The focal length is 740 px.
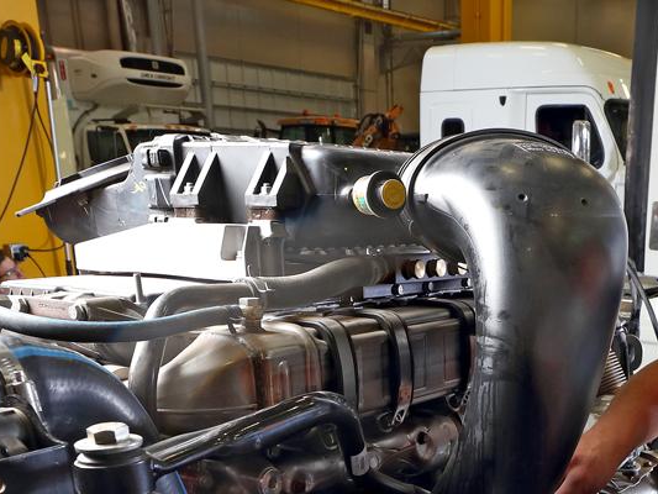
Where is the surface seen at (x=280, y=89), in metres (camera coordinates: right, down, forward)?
(-0.66, -2.67, 13.25)

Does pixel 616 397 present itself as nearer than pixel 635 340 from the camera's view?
Yes

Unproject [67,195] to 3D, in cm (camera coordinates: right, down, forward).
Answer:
(-62, -13, 216)

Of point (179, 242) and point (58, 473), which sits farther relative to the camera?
point (179, 242)

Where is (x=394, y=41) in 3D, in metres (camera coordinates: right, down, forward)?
(1.32, -3.86, 14.07)

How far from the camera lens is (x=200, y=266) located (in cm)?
174

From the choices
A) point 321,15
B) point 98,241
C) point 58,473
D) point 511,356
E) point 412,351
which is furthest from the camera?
point 321,15

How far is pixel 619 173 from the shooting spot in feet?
15.4

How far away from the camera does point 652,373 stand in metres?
1.32

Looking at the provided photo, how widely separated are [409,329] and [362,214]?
27 cm

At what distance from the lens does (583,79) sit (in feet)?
14.9

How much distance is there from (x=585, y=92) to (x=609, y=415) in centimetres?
366

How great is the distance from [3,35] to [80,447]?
16.1 ft

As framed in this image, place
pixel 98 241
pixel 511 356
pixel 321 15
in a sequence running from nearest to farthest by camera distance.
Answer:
pixel 511 356
pixel 98 241
pixel 321 15

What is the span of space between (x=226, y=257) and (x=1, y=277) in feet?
11.2

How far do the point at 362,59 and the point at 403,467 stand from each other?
13.0m

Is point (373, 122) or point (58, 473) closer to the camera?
point (58, 473)

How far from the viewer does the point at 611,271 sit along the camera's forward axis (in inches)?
48.6

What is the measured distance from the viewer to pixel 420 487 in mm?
1554

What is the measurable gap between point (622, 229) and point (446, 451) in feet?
2.20

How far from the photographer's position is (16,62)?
5393 mm

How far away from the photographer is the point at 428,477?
1.70m

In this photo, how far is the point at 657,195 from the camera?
3203mm
